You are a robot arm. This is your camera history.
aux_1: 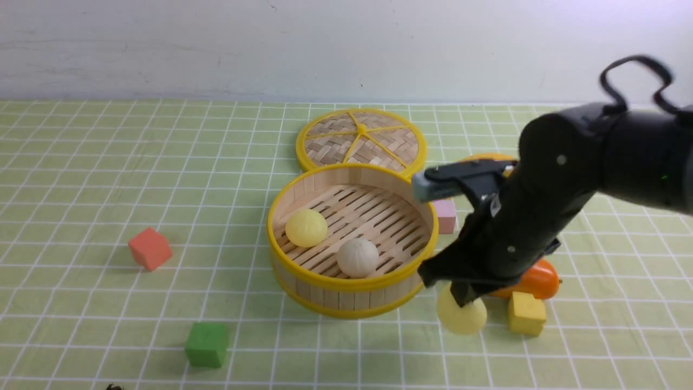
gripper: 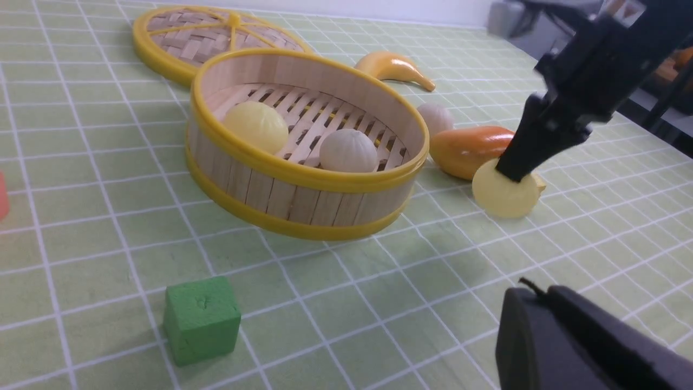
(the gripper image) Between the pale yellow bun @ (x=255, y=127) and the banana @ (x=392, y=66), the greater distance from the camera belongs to the banana.
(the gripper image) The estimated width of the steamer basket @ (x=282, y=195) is 195 mm.
